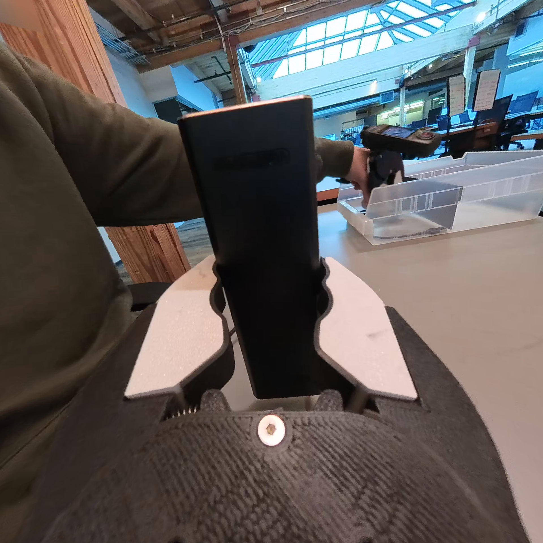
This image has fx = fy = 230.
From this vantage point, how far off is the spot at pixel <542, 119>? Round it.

Somewhere near 394 centimetres.

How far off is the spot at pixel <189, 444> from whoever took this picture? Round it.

Estimated at 5 centimetres.

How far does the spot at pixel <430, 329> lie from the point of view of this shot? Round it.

Roughly 22 centimetres from the viewpoint.

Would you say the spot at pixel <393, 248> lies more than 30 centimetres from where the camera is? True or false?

true

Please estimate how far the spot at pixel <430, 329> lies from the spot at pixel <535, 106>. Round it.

729 centimetres or so.

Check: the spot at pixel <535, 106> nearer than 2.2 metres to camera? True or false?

false

